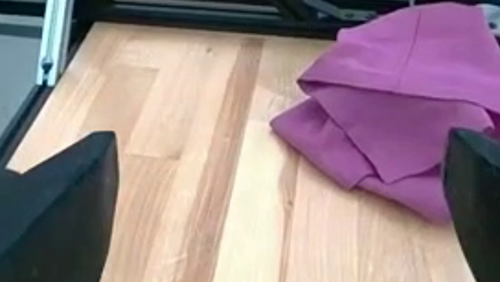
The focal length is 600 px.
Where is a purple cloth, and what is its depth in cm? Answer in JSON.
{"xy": [421, 104], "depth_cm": 43.2}
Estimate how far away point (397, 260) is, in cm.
39.7
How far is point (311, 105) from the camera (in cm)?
49.6
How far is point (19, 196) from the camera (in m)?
0.08
